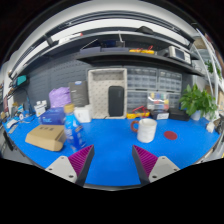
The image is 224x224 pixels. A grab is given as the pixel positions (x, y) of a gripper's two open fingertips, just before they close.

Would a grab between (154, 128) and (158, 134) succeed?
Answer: No

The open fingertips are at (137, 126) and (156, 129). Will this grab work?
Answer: Yes

